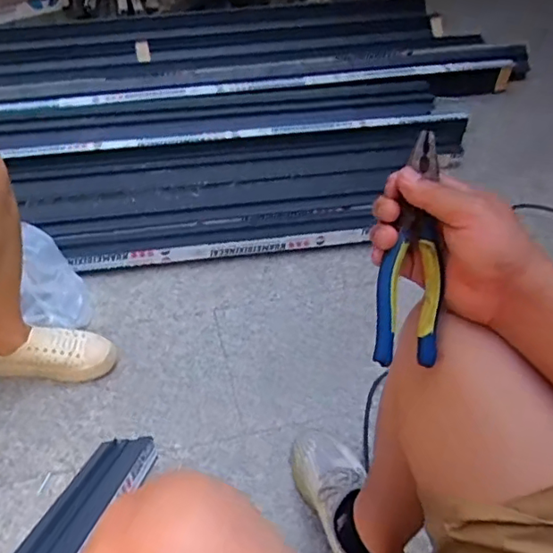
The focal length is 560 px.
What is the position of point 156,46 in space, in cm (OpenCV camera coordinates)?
(-43.3, -82.9, 205.3)

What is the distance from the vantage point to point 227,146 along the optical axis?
1537mm

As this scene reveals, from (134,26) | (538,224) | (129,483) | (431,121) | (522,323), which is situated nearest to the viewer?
(522,323)

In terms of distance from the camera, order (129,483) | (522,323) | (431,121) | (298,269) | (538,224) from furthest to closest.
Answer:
(431,121) → (538,224) → (298,269) → (129,483) → (522,323)

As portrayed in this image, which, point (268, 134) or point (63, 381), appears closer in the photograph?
point (63, 381)

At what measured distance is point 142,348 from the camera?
111.5 centimetres

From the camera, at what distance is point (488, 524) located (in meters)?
0.44

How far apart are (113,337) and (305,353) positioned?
1.277 feet

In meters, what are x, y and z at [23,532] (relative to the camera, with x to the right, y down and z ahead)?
(-0.396, 0.400, 0.854)

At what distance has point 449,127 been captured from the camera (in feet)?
5.64

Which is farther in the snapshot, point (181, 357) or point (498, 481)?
point (181, 357)

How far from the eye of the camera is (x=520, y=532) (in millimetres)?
431

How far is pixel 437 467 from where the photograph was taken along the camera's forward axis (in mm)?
490

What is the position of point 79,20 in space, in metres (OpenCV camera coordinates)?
(-0.796, -1.031, 2.282)

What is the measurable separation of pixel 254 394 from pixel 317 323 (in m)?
0.22

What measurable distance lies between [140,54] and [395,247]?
1.75 m

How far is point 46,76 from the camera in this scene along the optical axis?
6.362 feet

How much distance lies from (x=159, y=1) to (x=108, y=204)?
60.52 inches

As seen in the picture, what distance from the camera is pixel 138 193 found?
1381mm

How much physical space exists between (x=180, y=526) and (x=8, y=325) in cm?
75.2

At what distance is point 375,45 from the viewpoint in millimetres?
2124

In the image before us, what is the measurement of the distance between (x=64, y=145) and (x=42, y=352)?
70.7 centimetres

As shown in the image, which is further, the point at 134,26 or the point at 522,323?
the point at 134,26
